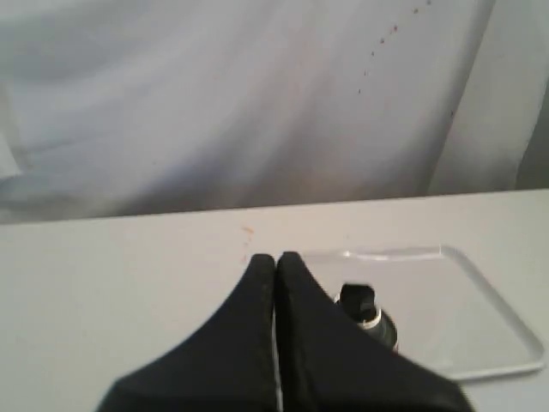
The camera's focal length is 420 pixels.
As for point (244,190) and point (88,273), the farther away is point (244,190).
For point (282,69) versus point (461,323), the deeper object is point (282,69).
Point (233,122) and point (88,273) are 33cm apart.
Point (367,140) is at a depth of 78cm.
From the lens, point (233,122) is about 70cm away.
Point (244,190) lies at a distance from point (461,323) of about 43cm.
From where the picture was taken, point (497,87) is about 75cm away.
